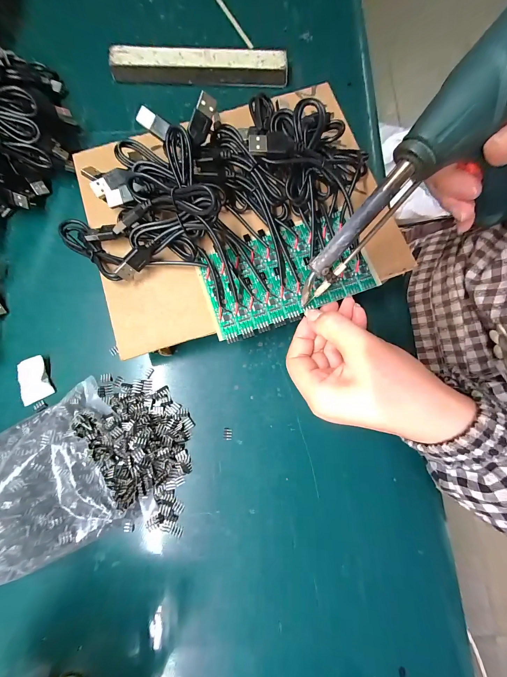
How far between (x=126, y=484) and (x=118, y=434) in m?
0.040

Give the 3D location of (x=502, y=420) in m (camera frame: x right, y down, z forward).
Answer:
(0.140, 0.046, 0.142)

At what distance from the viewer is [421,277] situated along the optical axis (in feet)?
0.980

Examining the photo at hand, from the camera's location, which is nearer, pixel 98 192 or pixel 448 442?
pixel 448 442

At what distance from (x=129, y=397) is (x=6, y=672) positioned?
25.6 centimetres

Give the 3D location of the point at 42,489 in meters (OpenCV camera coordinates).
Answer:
(-0.173, 0.123, 0.206)

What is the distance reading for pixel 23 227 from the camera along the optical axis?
264 millimetres

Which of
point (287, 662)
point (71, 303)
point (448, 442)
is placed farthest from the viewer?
point (71, 303)

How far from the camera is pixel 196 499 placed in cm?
21.5

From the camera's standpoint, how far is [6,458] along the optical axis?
199 millimetres

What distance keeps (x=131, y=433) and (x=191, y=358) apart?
0.263 feet

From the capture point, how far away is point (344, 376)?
0.562ft

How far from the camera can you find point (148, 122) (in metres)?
0.206

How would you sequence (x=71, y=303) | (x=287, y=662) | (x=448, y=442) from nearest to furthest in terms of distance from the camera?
(x=448, y=442)
(x=287, y=662)
(x=71, y=303)

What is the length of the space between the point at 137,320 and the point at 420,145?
0.735 ft

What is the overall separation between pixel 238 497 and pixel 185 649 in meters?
0.122

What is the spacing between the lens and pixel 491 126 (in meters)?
0.140

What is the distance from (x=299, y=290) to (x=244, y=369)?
87 mm

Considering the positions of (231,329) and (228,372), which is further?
(228,372)

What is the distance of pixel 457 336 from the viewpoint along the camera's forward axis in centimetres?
26.1

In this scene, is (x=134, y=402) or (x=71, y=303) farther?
(x=71, y=303)

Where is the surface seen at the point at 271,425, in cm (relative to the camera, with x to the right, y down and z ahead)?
(1.6, 7.8, 22.5)

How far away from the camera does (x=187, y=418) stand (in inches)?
8.90
